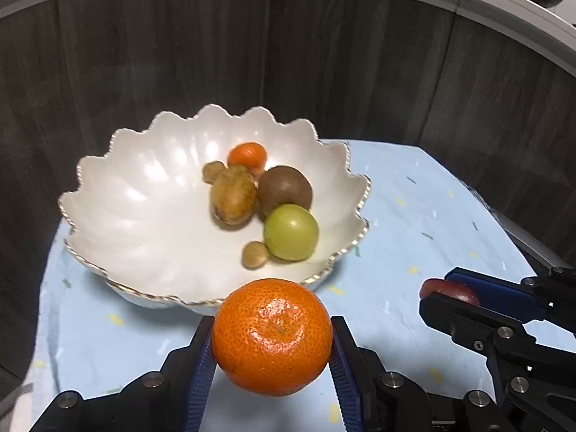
If the white scalloped bowl at (x=138, y=211) were knocked straight sideways toward the closer of the photo's left and right edges, which edge would it head for, left or right? left
Suppose a depth sensor read the kiwi at (x=282, y=185) as exactly as far away as the large orange mandarin at (x=271, y=341), and the reading for the large orange mandarin at (x=271, y=341) was accurate. Was the reading for the kiwi at (x=282, y=185) too low or too high? too low
Viewed upside down, would the green fruit at (x=290, y=226) look higher in the photo than the large orange mandarin at (x=271, y=341)? no
